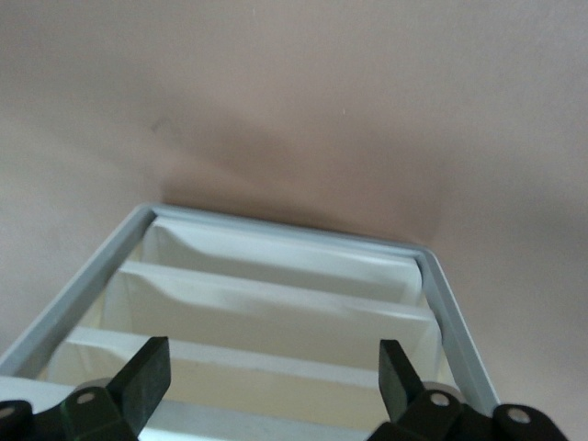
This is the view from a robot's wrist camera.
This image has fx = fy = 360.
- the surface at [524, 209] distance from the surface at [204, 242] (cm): 29
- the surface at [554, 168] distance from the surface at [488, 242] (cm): 8
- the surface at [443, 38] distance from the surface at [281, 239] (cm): 21
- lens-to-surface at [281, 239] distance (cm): 33
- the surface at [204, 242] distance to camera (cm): 34
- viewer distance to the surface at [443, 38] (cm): 25
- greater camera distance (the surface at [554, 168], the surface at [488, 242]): surface at [488, 242]
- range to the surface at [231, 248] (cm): 34
